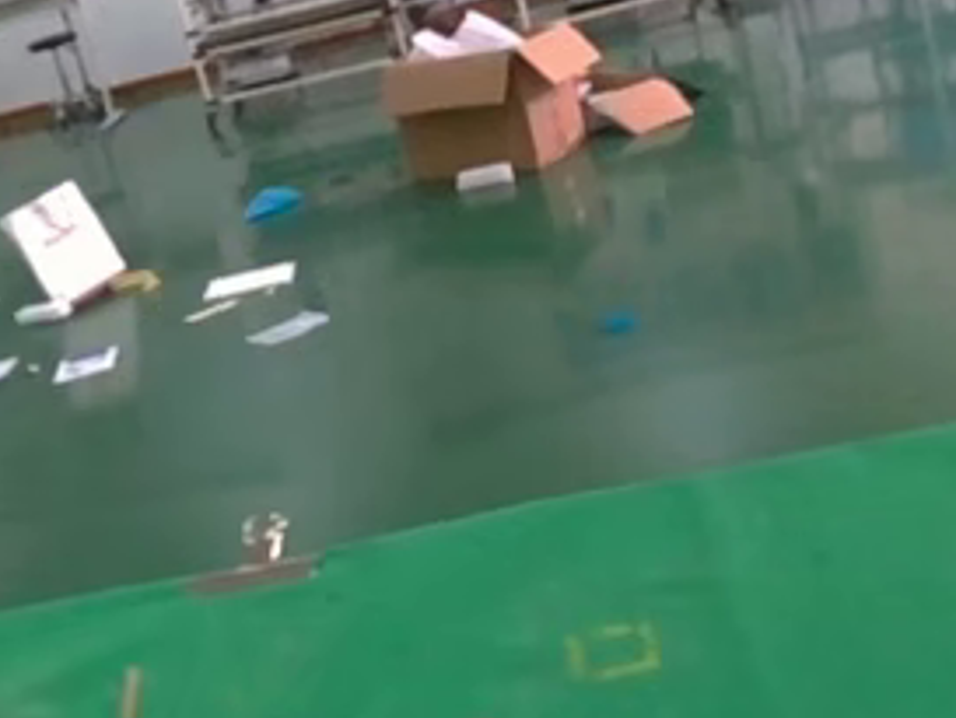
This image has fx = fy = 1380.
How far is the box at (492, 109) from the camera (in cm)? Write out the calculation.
True size: about 60.7 cm
Edge pixels: (401, 131), (579, 90)
Apparent size = sqrt((579 - 401)^2 + (131 - 90)^2) = 183 px
Depth = focal length * true size / apparent size = 1380 * 60.7 / 183 = 457.7 cm
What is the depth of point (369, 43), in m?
7.17
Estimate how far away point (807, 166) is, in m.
4.14
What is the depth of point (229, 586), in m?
0.76
